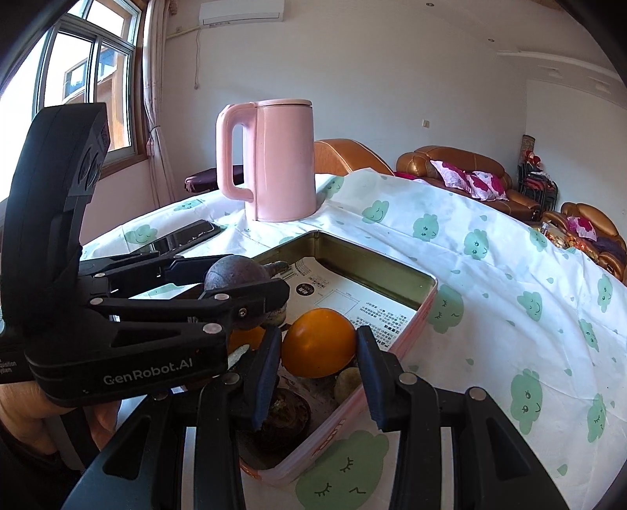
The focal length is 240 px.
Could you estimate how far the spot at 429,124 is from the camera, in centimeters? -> 229.7
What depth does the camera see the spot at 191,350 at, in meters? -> 0.068
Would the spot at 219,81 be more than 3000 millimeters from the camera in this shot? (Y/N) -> N
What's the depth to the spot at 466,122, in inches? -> 91.8
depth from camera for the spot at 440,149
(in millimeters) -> 2312
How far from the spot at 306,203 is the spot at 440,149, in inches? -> 107.6
